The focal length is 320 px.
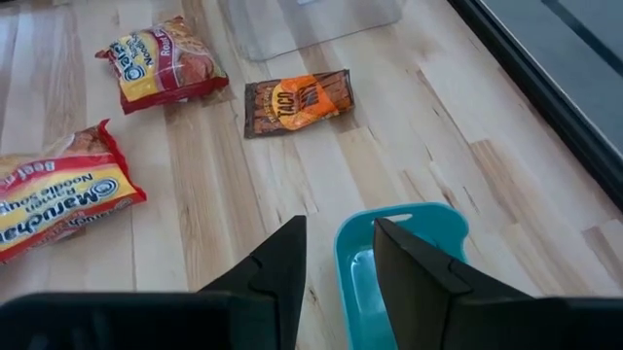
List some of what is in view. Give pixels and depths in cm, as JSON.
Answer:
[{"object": "teal tray", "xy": [444, 229], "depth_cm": 25.7}]

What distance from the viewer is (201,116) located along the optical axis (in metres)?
0.36

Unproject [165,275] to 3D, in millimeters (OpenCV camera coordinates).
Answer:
(-130, 89, 281)

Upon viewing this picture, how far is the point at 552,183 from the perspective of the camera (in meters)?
0.31

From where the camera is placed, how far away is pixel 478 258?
28.3 centimetres

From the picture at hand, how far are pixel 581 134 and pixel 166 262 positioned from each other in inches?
16.75

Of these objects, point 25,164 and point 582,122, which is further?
point 582,122

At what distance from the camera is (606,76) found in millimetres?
1521

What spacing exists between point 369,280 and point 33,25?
554mm

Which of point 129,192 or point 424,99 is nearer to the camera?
point 129,192

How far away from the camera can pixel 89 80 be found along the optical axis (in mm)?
389

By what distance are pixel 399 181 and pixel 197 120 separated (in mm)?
232

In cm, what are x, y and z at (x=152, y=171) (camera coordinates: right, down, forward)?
(-16.6, -0.4, 32.9)

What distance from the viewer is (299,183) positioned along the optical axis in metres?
0.32

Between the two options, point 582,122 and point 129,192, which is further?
point 582,122

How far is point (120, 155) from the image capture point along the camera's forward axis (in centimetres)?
31.6

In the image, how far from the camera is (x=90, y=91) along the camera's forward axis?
0.38 metres

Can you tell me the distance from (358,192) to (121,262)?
23.1 cm
